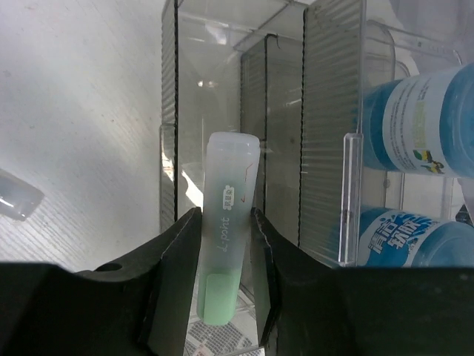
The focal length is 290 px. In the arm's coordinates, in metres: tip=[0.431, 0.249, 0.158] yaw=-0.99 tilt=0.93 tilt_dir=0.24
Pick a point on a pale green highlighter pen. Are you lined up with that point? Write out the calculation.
Pale green highlighter pen: at (228, 244)
Where the gripper would land if lowered straight down: (224, 214)
Error right in the picture ~ 0.003 m
Error up in the picture ~ -0.017 m
Picture right, in the arm's axes = (cos(yaw), sin(yaw)) = (cos(-0.99), sin(-0.99)) = (0.549, -0.836)
Picture up, in the arm's axes = (-sin(yaw), cos(yaw)) = (0.836, 0.549)
Move = error right * picture right + error up * picture up = 0.003 * (0.549, -0.836) + (-0.017) * (0.836, 0.549) = (-0.013, -0.012) m
Goal = tip + move = (0.431, 0.249) + (-0.013, -0.012) = (0.418, 0.237) m
Length of the move = sqrt((-0.013)**2 + (-0.012)**2) = 0.018 m
Lined up (within 0.02 m)? 0.018 < 0.02, so yes
